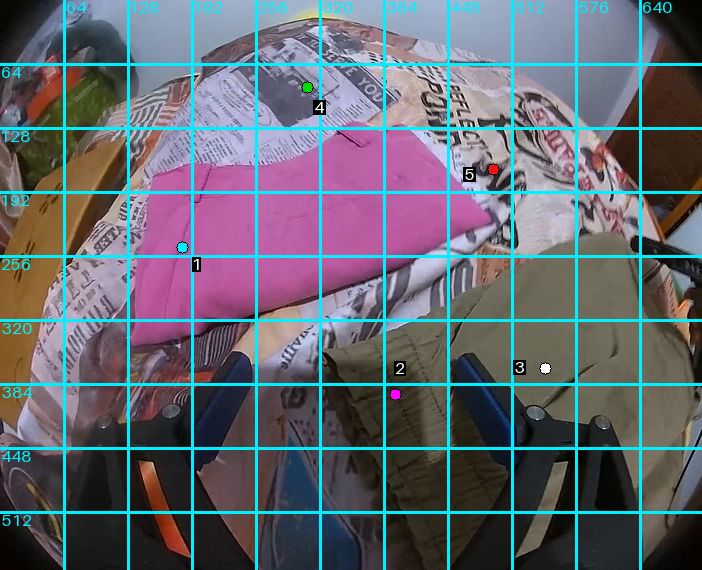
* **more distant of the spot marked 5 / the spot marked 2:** The spot marked 5.
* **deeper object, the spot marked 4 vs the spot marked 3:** The spot marked 4.
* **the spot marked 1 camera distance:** 17 cm.
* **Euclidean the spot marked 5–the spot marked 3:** 16 cm.
